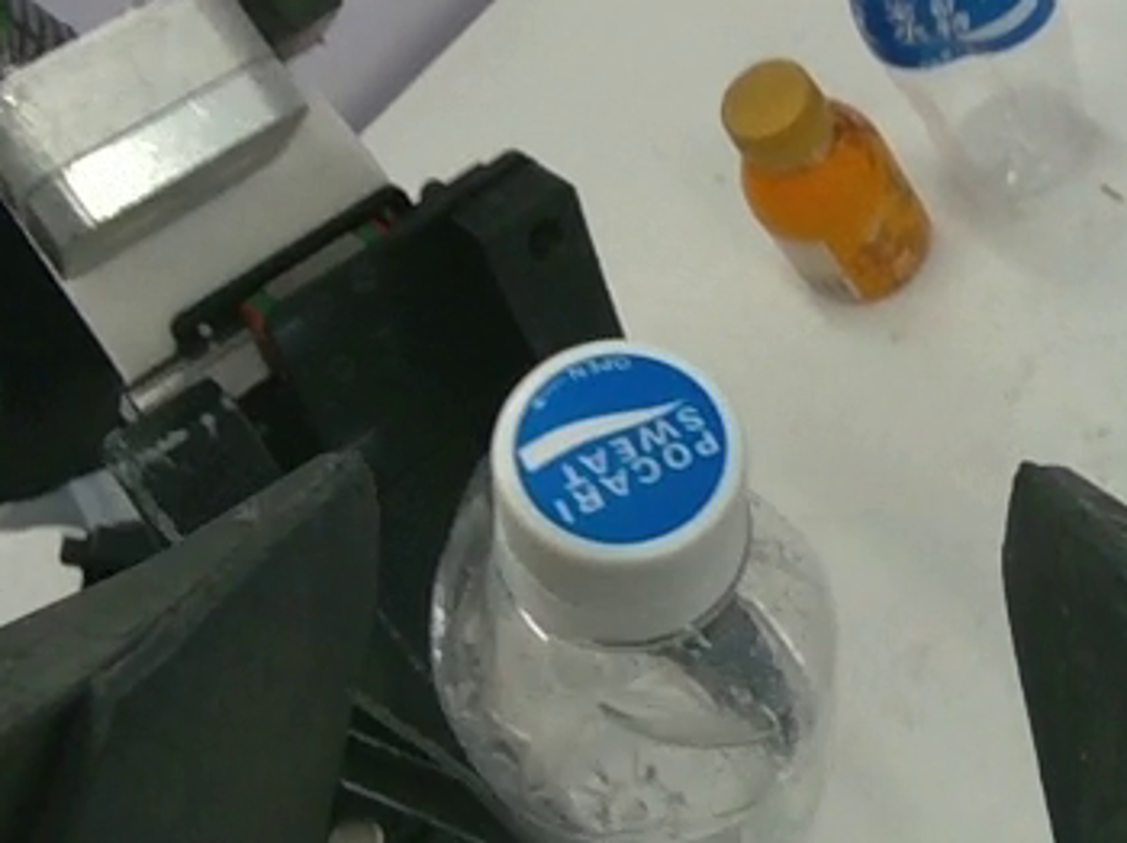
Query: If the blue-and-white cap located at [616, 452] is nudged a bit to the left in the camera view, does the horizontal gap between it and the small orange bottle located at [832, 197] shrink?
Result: no
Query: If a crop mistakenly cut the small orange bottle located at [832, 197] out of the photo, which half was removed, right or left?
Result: right
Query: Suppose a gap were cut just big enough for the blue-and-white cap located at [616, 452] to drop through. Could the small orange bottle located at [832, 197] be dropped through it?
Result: no
